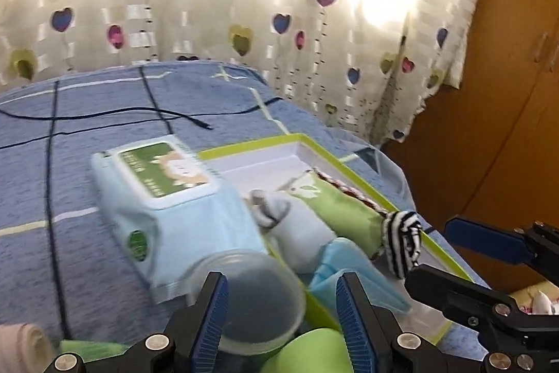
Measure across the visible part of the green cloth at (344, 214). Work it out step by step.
Physical size ≈ 10.5 cm
Opposite edges: (294, 180), (381, 240)
Size in pixels = √((381 − 294)² + (240 − 180)²) = 106 px
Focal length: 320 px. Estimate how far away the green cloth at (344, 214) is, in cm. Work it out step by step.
Distance = focal length × physical size / size in pixels = 320 × 10.5 / 106 = 31.7 cm
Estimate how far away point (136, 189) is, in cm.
21.3
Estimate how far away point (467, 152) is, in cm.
88.1
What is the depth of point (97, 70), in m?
0.491
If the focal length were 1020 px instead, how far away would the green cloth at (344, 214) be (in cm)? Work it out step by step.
Distance = focal length × physical size / size in pixels = 1020 × 10.5 / 106 = 101.0 cm
